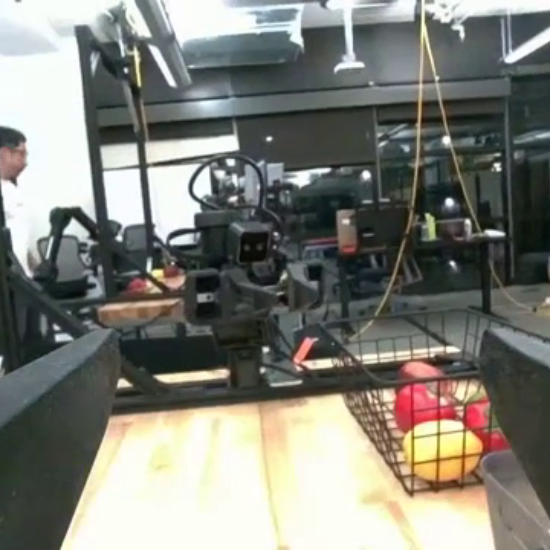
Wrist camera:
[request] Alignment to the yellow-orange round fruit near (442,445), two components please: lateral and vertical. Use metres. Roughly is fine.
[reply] right 0.16, down 0.27
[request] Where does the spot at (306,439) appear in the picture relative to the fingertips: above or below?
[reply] below
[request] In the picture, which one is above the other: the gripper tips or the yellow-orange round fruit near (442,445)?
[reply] the gripper tips
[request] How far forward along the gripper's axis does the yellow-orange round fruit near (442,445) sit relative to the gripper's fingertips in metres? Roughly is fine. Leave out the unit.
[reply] 0.30
